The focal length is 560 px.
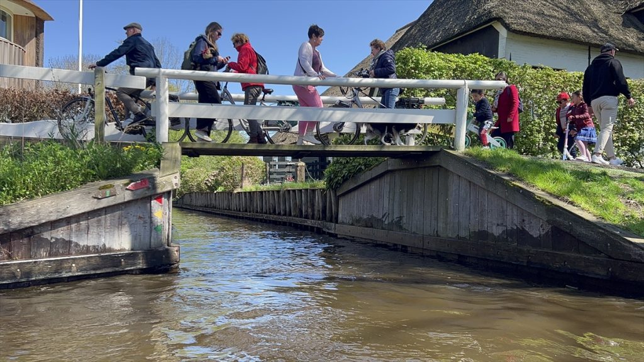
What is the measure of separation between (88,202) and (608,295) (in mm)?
5749

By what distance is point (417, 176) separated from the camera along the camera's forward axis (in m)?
9.90

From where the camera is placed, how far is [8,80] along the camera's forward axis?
1573cm

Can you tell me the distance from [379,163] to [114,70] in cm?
2767

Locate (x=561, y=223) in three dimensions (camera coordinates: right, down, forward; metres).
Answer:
(2.79, 0.49, 6.49)

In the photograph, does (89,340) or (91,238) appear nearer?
(89,340)

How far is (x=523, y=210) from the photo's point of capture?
716 centimetres

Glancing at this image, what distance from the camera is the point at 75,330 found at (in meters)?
4.43

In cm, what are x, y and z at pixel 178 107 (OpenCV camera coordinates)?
(-199, -102, 775)

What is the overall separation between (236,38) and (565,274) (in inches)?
218

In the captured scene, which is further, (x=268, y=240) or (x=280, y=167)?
(x=280, y=167)

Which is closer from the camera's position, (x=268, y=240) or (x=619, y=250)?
(x=619, y=250)

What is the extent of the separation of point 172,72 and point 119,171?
4.87ft

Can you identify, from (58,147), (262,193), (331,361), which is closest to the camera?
(331,361)

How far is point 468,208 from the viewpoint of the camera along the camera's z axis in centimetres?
837

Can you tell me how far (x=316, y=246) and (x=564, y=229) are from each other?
19.0ft

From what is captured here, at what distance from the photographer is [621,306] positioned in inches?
211

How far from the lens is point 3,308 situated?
5.09 m

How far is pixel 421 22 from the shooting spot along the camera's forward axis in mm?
21500

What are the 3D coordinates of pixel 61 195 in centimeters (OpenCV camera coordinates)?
(-288, 16, 617)

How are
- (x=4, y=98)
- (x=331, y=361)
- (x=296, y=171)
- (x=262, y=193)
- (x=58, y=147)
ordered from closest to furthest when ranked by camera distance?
(x=331, y=361), (x=58, y=147), (x=4, y=98), (x=262, y=193), (x=296, y=171)

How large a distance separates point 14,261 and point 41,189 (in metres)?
0.83

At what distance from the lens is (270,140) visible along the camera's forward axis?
912 cm
